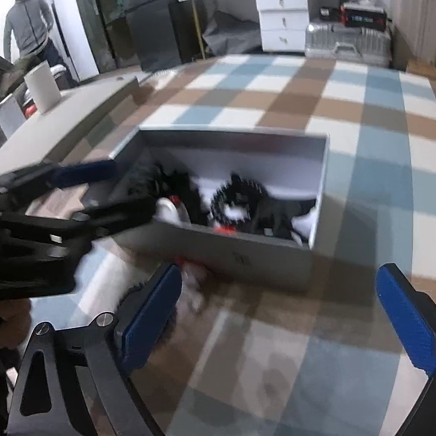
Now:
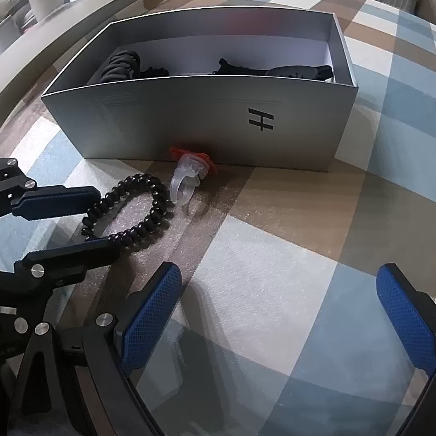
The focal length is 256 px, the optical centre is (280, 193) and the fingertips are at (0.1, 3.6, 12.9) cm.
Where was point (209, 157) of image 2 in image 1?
[204, 265]
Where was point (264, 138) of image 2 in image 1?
[246, 268]
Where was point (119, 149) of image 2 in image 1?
[141, 246]
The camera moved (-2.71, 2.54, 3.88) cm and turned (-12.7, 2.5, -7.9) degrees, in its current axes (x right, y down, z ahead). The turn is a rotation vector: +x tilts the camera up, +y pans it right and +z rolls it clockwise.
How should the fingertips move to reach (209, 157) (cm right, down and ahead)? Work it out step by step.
Same point in image 1: (204, 265)
Lens distortion: too large to triangulate
Depth by eye: about 14.6 cm
Right of the camera: about -4.2 cm
Down from the camera: about -2.1 cm
Offset = (right, down, depth) - fingertips = (-4.2, -2.1, 14.6) - (0.1, 3.6, 12.9) = (-4.3, -5.7, 1.7) cm
If I closed now, would that point be between the fingertips? no
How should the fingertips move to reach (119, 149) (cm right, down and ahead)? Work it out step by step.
Same point in image 1: (141, 246)
Lens distortion: too large to triangulate
Depth by eye: about 14.2 cm
Right of the camera: about -10.6 cm
Down from the camera: about -2.9 cm
Offset = (right, down, depth) - fingertips = (-10.6, -2.9, 14.2) - (0.1, 3.6, 12.9) = (-10.7, -6.5, 1.3) cm
If I closed now, would that point be between the fingertips? no
